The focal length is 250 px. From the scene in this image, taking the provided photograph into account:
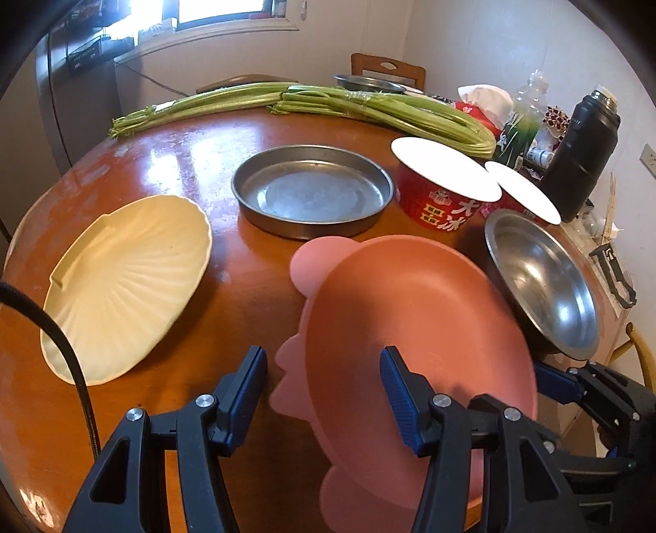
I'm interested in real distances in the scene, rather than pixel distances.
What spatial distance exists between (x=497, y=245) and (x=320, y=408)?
184 mm

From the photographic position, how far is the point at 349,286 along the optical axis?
13.2 centimetres

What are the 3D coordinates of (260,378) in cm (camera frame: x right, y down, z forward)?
(-2.9, 4.2, 10.5)

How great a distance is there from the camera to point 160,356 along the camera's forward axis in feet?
0.39

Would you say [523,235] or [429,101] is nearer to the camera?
[523,235]

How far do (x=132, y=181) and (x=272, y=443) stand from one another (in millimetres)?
315

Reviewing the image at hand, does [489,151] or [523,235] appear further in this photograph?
[489,151]

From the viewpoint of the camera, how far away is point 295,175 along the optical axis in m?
0.23

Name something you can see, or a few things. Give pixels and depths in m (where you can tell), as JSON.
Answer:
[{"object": "shallow steel pan", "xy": [311, 190], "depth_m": 0.219}, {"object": "cream shell plate", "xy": [126, 282], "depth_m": 0.135}, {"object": "black flask", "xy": [581, 156]}, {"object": "chair", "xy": [388, 69]}, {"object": "pink plate", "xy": [410, 320], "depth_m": 0.141}]

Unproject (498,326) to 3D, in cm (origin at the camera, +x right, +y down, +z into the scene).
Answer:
(10.7, 2.5, 12.7)

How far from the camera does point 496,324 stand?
0.13m

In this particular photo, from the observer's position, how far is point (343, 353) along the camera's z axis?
0.12 metres

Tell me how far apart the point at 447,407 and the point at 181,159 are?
0.35 metres

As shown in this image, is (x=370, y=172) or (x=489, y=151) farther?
(x=489, y=151)

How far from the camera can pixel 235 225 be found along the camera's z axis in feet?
0.60

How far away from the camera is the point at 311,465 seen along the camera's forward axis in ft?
0.32

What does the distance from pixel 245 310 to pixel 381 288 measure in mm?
80

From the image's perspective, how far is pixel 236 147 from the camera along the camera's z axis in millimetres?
271
